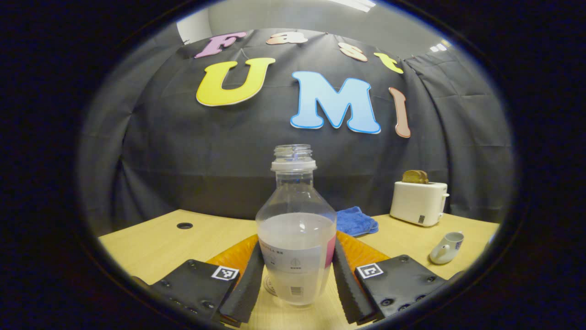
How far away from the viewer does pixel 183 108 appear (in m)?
0.43

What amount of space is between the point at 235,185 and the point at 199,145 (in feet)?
0.70

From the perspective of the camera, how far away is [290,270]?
8.5cm

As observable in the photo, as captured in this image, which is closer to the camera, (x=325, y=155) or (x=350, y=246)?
(x=350, y=246)

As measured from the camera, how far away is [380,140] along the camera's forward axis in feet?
1.73

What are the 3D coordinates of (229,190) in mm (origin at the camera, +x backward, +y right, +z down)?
(-461, -216, 86)

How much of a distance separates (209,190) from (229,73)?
55.9 cm

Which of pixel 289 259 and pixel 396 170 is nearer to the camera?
pixel 289 259

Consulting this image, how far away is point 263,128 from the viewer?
0.48 metres

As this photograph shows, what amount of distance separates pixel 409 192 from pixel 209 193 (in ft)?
2.34

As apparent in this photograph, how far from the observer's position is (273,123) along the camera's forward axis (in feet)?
1.58

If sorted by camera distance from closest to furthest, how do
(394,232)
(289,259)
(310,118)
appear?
(289,259) < (394,232) < (310,118)

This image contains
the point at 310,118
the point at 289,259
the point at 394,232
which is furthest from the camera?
the point at 310,118

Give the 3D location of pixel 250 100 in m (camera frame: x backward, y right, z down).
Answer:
(-0.475, -0.157, -0.284)

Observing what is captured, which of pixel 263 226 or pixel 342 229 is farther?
pixel 342 229

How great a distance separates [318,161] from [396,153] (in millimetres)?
389

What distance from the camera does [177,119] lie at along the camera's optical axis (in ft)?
1.40

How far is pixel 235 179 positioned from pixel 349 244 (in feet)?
1.44

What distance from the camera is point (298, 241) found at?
0.274ft

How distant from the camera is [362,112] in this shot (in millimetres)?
517

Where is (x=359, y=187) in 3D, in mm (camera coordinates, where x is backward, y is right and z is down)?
(-509, 249, 84)

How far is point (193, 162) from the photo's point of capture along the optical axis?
437 mm

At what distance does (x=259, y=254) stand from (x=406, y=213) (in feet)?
1.76
